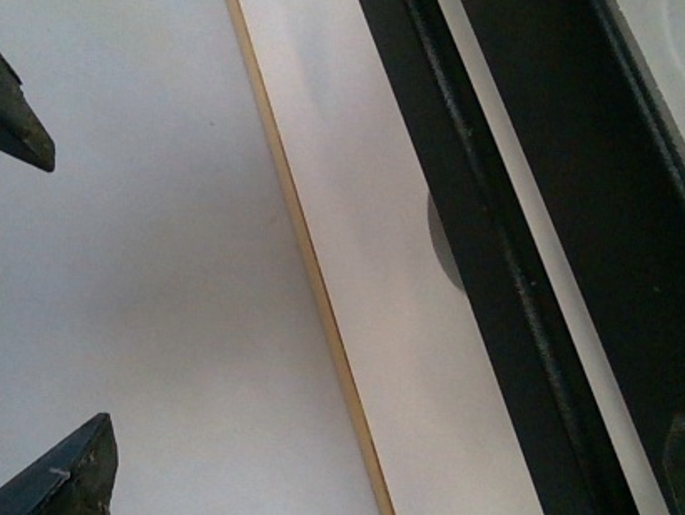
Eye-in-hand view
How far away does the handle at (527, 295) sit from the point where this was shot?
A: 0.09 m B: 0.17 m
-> A
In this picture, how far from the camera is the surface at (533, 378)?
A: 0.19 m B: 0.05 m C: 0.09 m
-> C
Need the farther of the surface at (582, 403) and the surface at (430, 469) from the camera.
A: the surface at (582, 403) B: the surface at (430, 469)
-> B
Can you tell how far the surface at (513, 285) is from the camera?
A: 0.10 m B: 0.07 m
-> A
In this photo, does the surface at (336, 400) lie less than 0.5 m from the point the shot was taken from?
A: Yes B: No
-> A
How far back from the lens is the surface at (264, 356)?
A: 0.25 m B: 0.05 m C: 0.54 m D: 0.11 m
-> A
